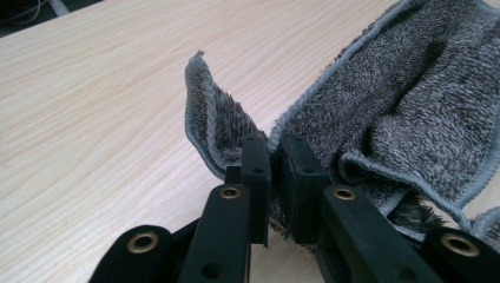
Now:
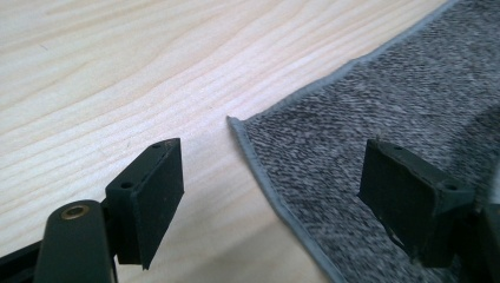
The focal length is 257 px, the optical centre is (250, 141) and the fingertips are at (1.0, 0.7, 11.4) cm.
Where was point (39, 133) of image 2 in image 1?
[2, 229]
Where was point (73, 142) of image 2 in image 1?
[26, 229]
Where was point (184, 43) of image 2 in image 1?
[106, 142]
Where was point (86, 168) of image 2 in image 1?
[34, 246]
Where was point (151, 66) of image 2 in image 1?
[83, 163]
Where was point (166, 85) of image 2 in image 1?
[94, 175]
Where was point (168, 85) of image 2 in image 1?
[94, 175]
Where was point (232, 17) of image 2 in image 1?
[140, 116]
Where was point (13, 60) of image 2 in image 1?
out of view
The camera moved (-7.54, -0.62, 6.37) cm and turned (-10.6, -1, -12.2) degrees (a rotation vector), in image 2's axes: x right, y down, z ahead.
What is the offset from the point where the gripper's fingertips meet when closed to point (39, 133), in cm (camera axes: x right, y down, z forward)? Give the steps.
Match in image 1: (2, 229)
Lens distortion: small
With the camera's turn undone = (2, 229) rotated by (10.6, 1, 12.2) degrees = (9, 127)
Shift in x = 9 - 39 = -30 px
Pixels from centre = 9 - 250 = -241 px
Depth = (focal length * move right - pixels from centre * move ahead) / shift = (257 * (-7.54) - (-241) * 6.37) / (-30) = (-1937.78 - (-1535.17)) / (-30) = -402.61 / (-30) = 13.4 cm
Right of the camera = (x - centre x) * depth / focal length = (39 - 250) * 13.4 / 257 = -11.0 cm
Down from the camera = (y - centre y) * depth / focal length = (133 - 141) * 13.4 / 257 = -0.4 cm
Offset = (right, down, depth) - fingertips = (-11.0, -0.4, 13.4) - (1.0, 0.7, 11.4) = (-12.0, -1.1, 2.0) cm
Would the fingertips close on that exact spot? no
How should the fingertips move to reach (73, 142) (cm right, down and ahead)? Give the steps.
Match in image 1: (26, 229)
Lens distortion: small
With the camera's turn undone = (26, 229) rotated by (10.6, 1, 12.2) degrees = (32, 132)
Shift in x = 32 - 73 = -41 px
Pixels from centre = 32 - 250 = -218 px
Depth = (focal length * move right - pixels from centre * move ahead) / shift = (257 * (-7.54) - (-218) * 6.37) / (-41) = (-1937.78 - (-1388.66)) / (-41) = -549.12 / (-41) = 13.4 cm
Right of the camera = (x - centre x) * depth / focal length = (73 - 250) * 13.4 / 257 = -9.2 cm
Down from the camera = (y - centre y) * depth / focal length = (142 - 141) * 13.4 / 257 = 0.1 cm
Offset = (right, down, depth) - fingertips = (-9.2, 0.1, 13.4) - (1.0, 0.7, 11.4) = (-10.2, -0.6, 2.0) cm
Would the fingertips close on that exact spot? no
